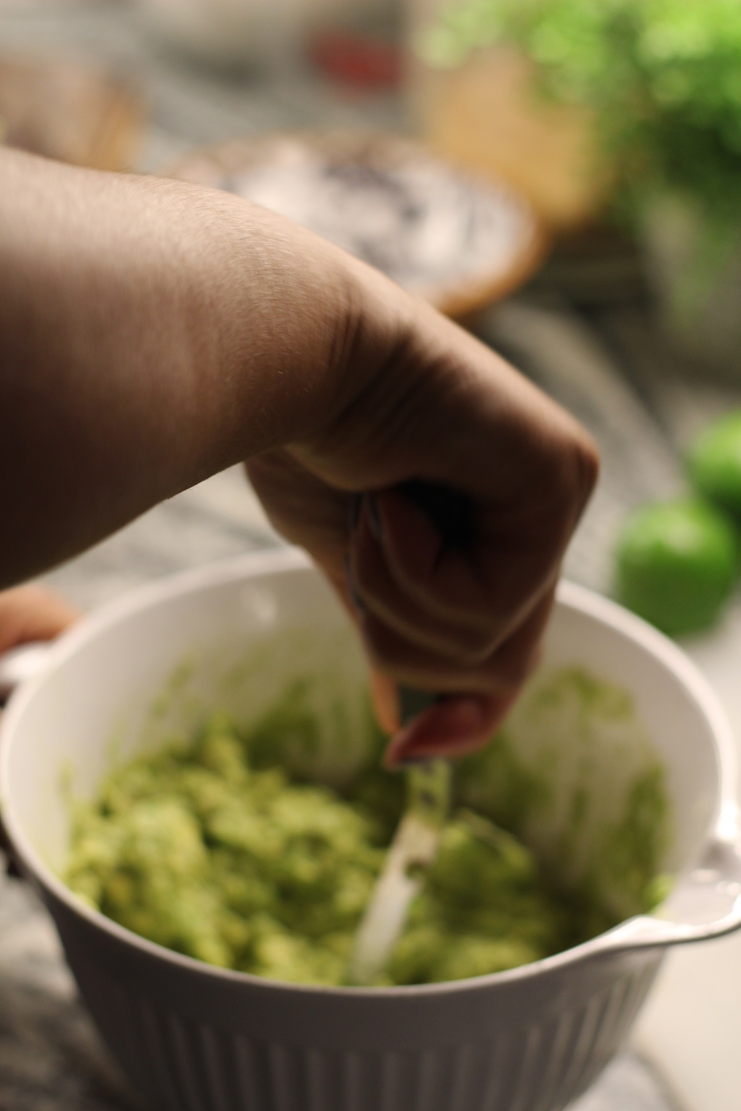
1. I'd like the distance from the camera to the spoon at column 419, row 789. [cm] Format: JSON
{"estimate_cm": 53}
